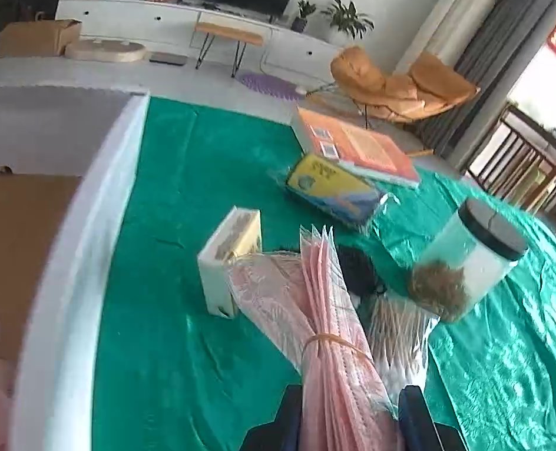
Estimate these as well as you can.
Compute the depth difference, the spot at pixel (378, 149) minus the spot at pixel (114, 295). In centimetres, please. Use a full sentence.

The additional distance from the camera to the spot at pixel (378, 149), beyond the spot at pixel (114, 295), is 35.7 centimeters.

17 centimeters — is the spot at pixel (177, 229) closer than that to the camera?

Nope.

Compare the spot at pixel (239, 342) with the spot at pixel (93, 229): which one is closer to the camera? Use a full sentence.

Looking at the spot at pixel (239, 342) and the spot at pixel (93, 229), what sits nearer the lens is the spot at pixel (93, 229).

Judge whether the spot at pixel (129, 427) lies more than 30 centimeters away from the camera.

Nope.

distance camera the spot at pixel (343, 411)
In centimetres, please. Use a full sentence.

The image puts the spot at pixel (343, 411) at a depth of 9.6 centimeters.

